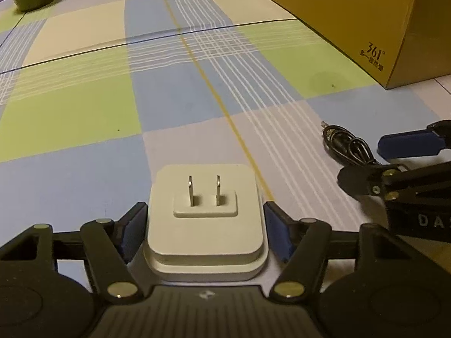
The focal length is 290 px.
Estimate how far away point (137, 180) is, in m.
0.189
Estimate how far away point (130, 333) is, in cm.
4.6
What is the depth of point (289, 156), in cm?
20.2
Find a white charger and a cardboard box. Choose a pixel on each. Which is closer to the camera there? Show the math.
White charger: pixel (206, 219), depth ≈ 13.1 cm
Cardboard box: pixel (406, 22), depth ≈ 20.7 cm
Compare the depths: 13.1 < 20.7
Closer: white charger
